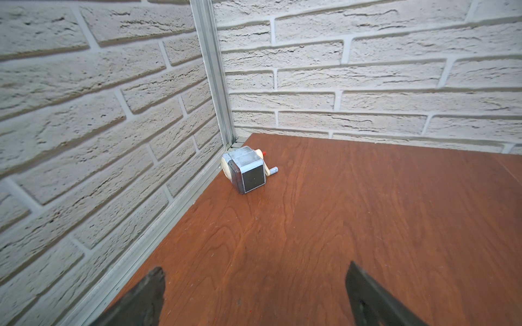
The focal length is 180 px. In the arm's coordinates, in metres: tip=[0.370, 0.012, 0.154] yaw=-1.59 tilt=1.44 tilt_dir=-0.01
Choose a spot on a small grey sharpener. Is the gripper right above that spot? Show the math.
Small grey sharpener: pixel (243, 165)
Spot straight below the gripper: below the picture
Gap right in the picture ≈ -0.027 m
Gap up in the picture ≈ 0.227 m
Picture right, in the arm's axes = (cos(yaw), sin(yaw)) = (cos(-1.59), sin(-1.59)) = (-0.019, -1.000)
Picture up, in the arm's axes = (-sin(yaw), cos(yaw)) = (1.000, -0.019)
Move = gap right × picture right + gap up × picture up = -0.027 × (-0.019, -1.000) + 0.227 × (1.000, -0.019) = (0.228, 0.023) m
Target = tip + move = (0.370, 0.012) + (0.228, 0.023) = (0.598, 0.035) m
Length of the move = √(0.228² + 0.023²) = 0.229 m
Lined up (within 0.02 m)? 0.229 ≥ 0.02, so no
